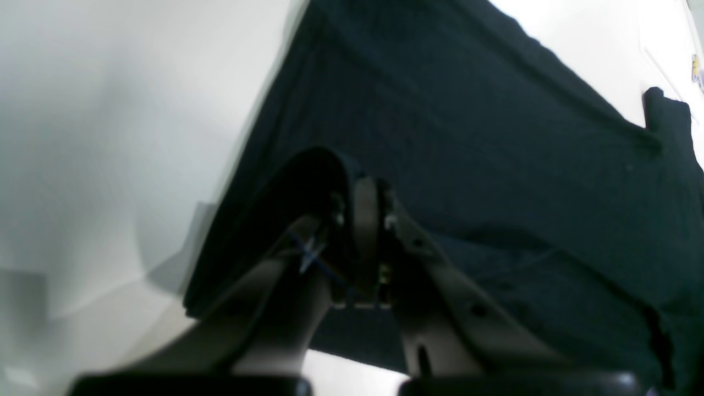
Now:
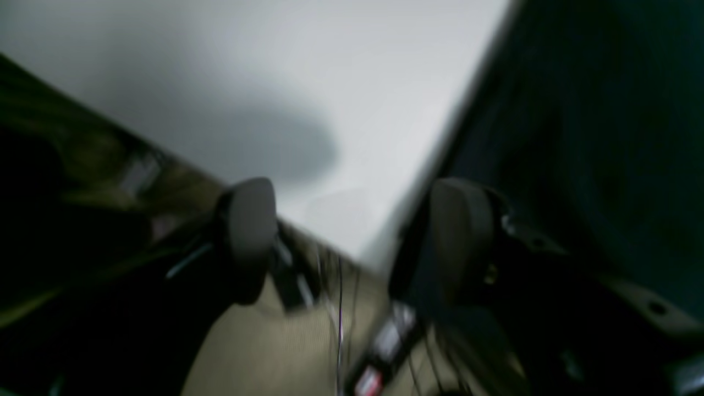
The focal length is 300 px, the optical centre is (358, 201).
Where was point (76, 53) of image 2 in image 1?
out of view
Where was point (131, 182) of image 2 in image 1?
out of view
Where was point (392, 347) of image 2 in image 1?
out of view
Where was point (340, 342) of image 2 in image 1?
out of view
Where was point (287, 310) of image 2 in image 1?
out of view
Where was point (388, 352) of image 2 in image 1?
out of view
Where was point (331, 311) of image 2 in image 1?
out of view
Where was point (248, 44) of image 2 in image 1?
out of view
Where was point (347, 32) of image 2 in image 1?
out of view
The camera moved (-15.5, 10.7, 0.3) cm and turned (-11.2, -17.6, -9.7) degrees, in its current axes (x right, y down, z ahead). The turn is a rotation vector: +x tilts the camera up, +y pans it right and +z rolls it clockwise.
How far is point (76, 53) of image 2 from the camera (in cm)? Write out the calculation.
In image 1: out of view, so can't triangulate
Depth ≈ 14.7 cm
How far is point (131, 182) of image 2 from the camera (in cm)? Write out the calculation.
In image 1: out of view, so can't triangulate
Depth ≈ 75.4 cm
